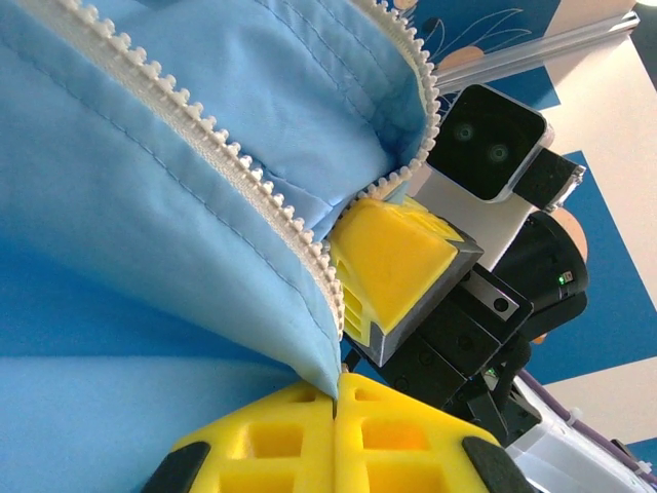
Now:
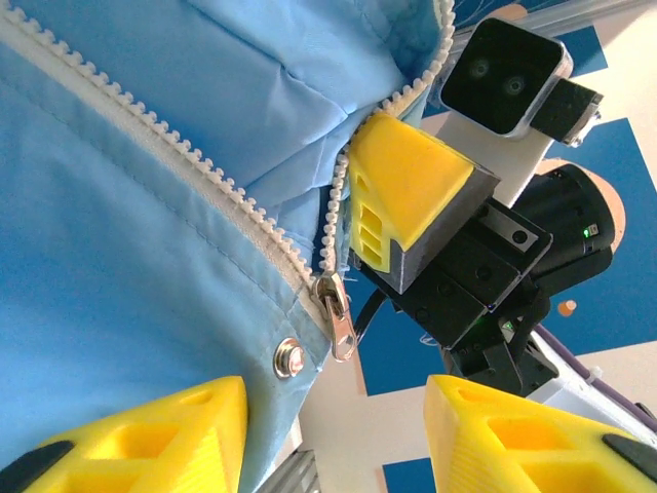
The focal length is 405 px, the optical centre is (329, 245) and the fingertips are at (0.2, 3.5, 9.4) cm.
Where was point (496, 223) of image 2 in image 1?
[477, 288]
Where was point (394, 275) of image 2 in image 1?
[374, 351]
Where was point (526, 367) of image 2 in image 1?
[510, 414]
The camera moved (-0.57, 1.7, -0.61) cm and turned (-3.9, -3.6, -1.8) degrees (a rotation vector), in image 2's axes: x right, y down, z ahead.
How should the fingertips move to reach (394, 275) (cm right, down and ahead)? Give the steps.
In image 1: (374, 351)
Lens distortion: small
With the camera's turn undone = (374, 351) rotated by (3.9, 3.6, 1.8) degrees = (396, 325)
Disparity in y = 325 - 275 = 50 px
Pixels from centre = 325 - 245 = 80 px
Depth = (focal length * move down - pixels from centre * move ahead) / disparity = (405 * 1.7 - 80 * (-0.61)) / 50 = (688.5 - (-48.8)) / 50 = 737.3 / 50 = 14.7 cm
Right of the camera = (x - centre x) * depth / focal length = (394 - 329) * 14.7 / 405 = 2.4 cm
Down from the camera = (y - centre y) * depth / focal length = (275 - 245) * 14.7 / 405 = 1.1 cm
From the fingertips = (right, down, depth) - fingertips = (2.4, 1.1, 14.7) - (0.2, 3.5, 9.4) = (2.2, -2.4, 5.3) cm
Between the fingers? no
